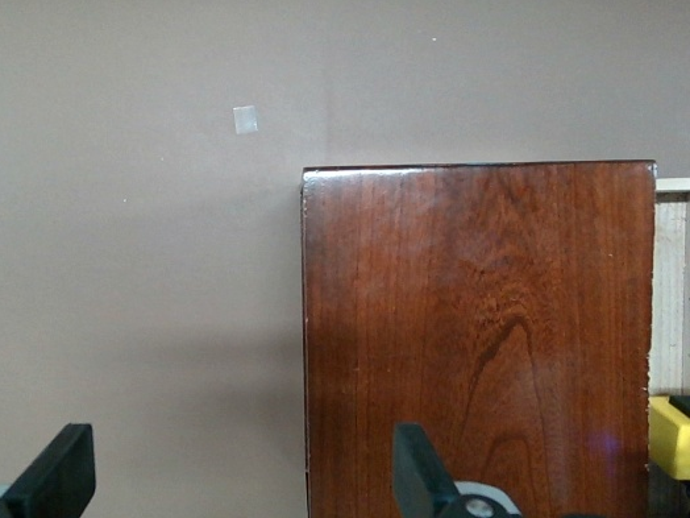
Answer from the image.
* **the box located at (479, 351) lateral position vs fingertips (centimeters):** right 16.4
* **range to the block located at (670, 438) from gripper tips (centimeters):** 43.4
* **end effector to the box located at (479, 351) axial (centimeters):** 21.2
